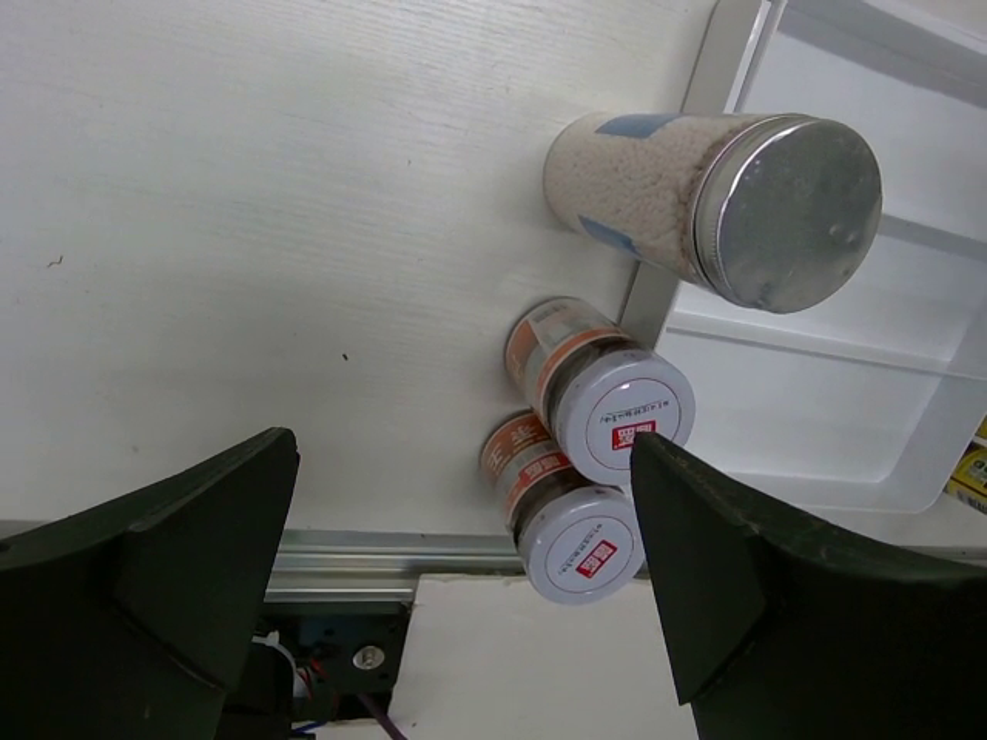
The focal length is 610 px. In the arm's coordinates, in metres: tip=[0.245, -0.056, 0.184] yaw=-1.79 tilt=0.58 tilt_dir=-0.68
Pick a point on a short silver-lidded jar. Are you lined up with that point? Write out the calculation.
Short silver-lidded jar: pixel (759, 207)
Going straight down, the gripper lands at: (379, 287)
Gap right in the picture ~ 0.094 m
Gap up in the picture ~ 0.052 m
Picture right, in the arm's axes = (cos(yaw), sin(yaw)) = (cos(-1.79), sin(-1.79)) = (-0.217, -0.976)
Picture up, in the arm's axes = (-sin(yaw), cos(yaw)) = (0.976, -0.217)
Move = gap right * picture right + gap up * picture up = 0.094 * (-0.217, -0.976) + 0.052 * (0.976, -0.217) = (0.030, -0.103) m
New position = tip + move = (0.245, -0.056) + (0.030, -0.103) = (0.275, -0.159) m
Length of the move = sqrt(0.030**2 + (-0.103)**2) = 0.107 m
Lined up (within 0.02 m)? 0.107 >= 0.02, so no
